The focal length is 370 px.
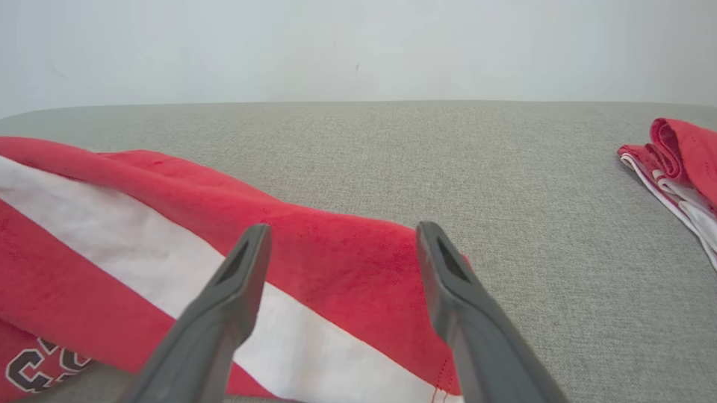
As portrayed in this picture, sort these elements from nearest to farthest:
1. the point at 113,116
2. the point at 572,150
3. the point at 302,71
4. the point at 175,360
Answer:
the point at 175,360 < the point at 572,150 < the point at 113,116 < the point at 302,71

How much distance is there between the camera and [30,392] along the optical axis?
0.164m

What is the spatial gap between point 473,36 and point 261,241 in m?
0.560

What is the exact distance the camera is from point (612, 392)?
151 millimetres

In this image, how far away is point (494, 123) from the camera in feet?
1.187

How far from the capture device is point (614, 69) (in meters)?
0.547

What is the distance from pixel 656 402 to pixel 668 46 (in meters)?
0.578

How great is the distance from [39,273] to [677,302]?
1.058 ft

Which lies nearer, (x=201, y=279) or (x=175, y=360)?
(x=175, y=360)

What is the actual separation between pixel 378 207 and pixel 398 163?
6.1 centimetres

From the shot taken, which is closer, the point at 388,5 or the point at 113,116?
the point at 113,116

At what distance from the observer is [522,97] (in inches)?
23.14

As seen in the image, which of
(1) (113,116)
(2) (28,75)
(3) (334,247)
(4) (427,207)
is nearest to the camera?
(3) (334,247)

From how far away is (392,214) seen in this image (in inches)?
9.67

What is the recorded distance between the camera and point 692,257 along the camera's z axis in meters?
0.204

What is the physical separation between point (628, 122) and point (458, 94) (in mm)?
280

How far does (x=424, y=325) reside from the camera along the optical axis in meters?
0.153

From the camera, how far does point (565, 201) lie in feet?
0.812

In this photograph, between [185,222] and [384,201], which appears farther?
[384,201]

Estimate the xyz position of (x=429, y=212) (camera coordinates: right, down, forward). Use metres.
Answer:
(0.048, 0.007, 0.245)

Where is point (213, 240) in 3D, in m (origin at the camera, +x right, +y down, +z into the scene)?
(-0.070, 0.019, 0.173)

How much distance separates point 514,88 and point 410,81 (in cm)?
16.5

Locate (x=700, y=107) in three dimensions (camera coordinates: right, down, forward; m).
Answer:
(0.416, -0.115, 0.435)
